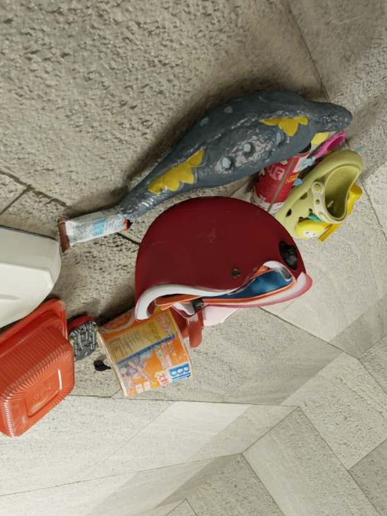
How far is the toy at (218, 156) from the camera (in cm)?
81.4
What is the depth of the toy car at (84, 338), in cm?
101.8
